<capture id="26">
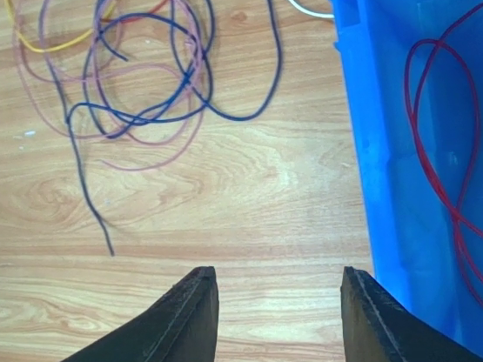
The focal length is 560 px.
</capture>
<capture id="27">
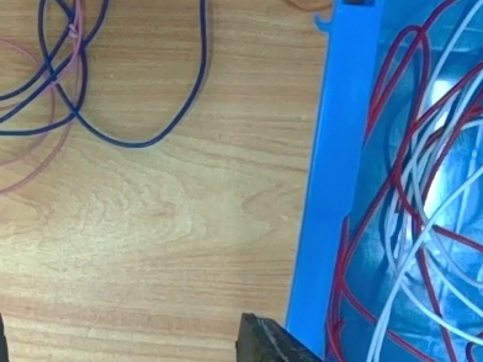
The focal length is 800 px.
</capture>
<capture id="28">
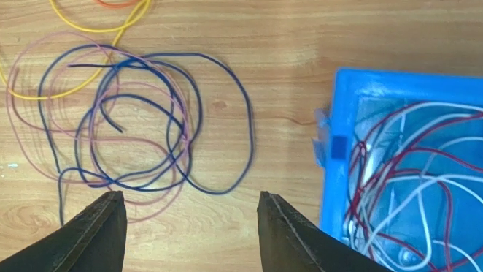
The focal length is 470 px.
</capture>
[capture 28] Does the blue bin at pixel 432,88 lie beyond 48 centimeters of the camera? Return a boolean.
False
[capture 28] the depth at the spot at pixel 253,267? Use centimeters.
About 35.4 centimeters.
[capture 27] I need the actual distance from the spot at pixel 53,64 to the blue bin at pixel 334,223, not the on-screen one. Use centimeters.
About 15.6 centimeters.
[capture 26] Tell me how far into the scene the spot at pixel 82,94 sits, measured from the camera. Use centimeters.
About 38.2 centimeters.
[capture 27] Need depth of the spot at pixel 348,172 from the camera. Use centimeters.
About 18.9 centimeters.
